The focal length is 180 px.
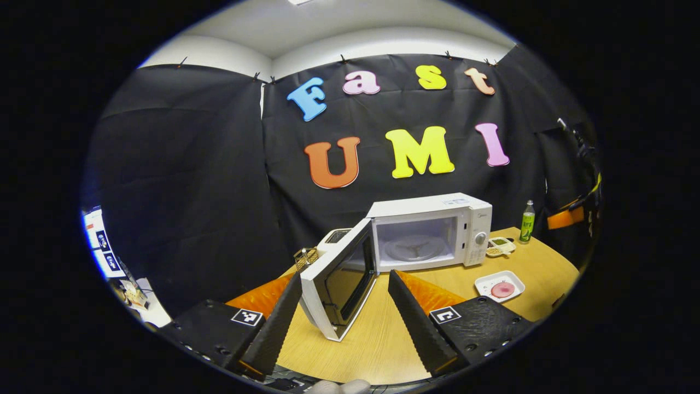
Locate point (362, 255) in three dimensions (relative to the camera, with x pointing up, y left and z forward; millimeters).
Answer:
(-178, -41, 471)

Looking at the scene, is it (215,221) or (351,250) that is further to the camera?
(215,221)

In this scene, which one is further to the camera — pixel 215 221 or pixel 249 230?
pixel 249 230

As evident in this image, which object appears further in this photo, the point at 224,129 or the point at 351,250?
the point at 224,129

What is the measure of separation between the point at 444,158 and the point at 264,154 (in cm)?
101.9

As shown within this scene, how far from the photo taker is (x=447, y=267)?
0.492 meters

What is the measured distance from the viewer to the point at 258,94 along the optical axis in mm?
856

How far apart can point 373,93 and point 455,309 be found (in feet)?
3.574

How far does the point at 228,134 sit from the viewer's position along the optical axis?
73.0 centimetres

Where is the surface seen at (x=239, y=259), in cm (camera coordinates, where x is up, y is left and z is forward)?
(-35.8, 57.7, 75.1)

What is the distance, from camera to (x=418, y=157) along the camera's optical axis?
0.840 metres

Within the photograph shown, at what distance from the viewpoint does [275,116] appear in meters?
0.921

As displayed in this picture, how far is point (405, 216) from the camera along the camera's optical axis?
485 millimetres

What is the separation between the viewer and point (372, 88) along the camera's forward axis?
0.828 meters

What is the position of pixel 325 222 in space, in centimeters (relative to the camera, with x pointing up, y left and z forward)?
(-14.0, 12.7, 93.7)

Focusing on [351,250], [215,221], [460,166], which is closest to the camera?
[351,250]

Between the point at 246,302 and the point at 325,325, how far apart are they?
0.234 m

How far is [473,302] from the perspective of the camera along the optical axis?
65 mm

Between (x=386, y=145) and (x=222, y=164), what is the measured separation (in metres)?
0.873

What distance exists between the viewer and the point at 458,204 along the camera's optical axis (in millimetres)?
474

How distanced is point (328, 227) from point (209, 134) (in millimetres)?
890

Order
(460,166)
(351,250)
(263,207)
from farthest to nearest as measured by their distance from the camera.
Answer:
(263,207), (460,166), (351,250)

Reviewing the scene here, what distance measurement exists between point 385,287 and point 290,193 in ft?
2.413
